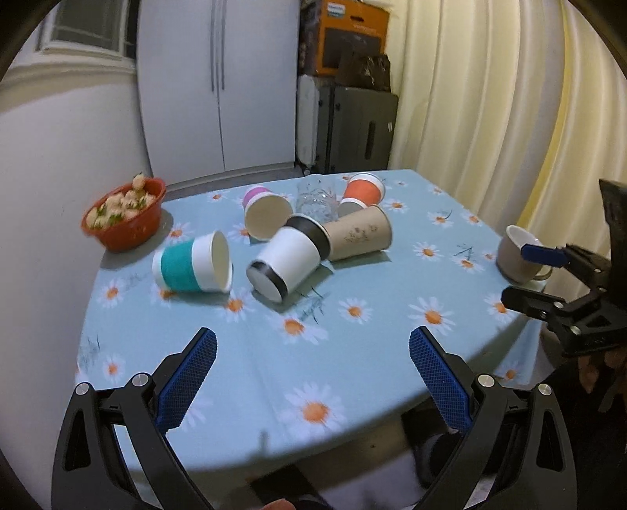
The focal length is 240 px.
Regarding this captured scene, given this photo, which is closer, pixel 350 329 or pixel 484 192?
pixel 350 329

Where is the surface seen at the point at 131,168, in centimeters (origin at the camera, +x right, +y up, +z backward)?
(-101.2, 51.7, -97.8)

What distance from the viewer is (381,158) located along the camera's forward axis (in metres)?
1.290

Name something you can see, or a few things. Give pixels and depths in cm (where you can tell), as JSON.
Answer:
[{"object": "teal-banded cup", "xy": [192, 265], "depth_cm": 24.8}, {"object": "clear glass", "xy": [316, 198]}, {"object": "brown kraft cup", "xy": [359, 235], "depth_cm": 31.8}, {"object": "orange cup", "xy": [363, 192], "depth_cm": 39.1}, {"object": "pink-banded cup", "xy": [263, 210], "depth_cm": 34.4}]

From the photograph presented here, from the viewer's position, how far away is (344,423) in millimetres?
185

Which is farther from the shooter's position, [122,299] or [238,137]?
[238,137]

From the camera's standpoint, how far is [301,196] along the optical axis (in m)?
0.372

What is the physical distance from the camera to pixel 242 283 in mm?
308

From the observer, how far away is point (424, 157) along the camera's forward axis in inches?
43.31

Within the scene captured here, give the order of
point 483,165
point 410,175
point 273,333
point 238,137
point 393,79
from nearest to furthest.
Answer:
point 273,333, point 410,175, point 483,165, point 393,79, point 238,137

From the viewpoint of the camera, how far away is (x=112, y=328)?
22.9cm

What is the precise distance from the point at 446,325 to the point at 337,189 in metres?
0.371

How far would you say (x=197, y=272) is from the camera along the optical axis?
249mm

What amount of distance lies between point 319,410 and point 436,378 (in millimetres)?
153

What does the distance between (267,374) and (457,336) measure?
0.753 feet

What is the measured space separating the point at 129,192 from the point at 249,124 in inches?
49.32

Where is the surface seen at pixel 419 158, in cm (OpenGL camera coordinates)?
(56.5, 55.9, -113.2)

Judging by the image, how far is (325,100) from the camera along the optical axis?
3.716ft
